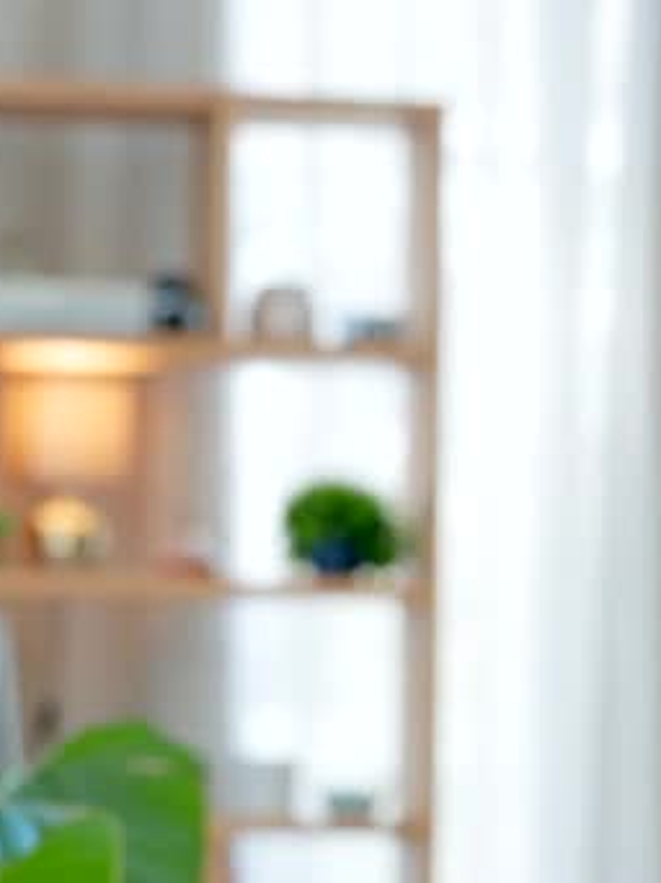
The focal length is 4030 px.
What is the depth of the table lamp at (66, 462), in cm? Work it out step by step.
Edge pixels: (70, 376), (70, 561)
Real span ≈ 30.3 cm
Span in pixels = 561 - 376 = 185 px
Depth = focal length * real span / span in pixels = 4030 * 30.3 / 185 = 660.0 cm
